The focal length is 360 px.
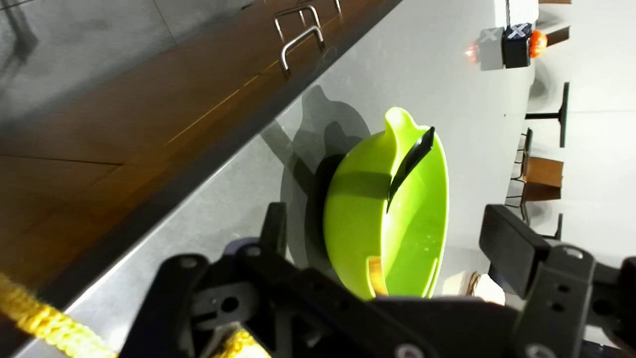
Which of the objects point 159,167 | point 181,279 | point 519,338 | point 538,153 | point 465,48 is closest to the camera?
point 519,338

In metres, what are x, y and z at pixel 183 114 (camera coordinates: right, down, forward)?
(-0.179, -0.086, 0.482)

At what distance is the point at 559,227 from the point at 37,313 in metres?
5.116

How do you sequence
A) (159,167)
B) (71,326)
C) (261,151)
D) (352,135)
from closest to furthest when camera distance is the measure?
1. (71,326)
2. (261,151)
3. (159,167)
4. (352,135)

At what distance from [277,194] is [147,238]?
0.392ft

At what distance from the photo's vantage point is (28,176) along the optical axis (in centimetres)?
47.9

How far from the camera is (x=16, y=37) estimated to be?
885mm

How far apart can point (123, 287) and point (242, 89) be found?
0.332 m

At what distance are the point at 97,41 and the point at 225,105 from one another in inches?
32.14

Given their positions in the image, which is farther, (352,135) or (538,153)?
(538,153)

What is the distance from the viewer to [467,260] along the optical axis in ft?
3.153

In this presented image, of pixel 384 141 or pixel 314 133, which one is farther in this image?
pixel 314 133

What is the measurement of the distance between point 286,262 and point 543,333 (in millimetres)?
67

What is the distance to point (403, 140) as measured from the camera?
33.3cm

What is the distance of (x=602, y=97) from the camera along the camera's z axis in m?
3.352

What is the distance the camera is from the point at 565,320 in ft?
0.261

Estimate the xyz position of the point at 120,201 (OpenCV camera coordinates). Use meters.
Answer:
(-0.164, 0.018, 0.303)

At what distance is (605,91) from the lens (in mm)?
3309

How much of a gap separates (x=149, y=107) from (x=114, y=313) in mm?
439

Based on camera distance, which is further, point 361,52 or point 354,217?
point 361,52

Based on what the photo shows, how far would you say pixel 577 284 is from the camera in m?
0.093

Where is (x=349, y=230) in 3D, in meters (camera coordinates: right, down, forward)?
(0.026, 0.044, 0.310)

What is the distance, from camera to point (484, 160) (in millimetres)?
1061
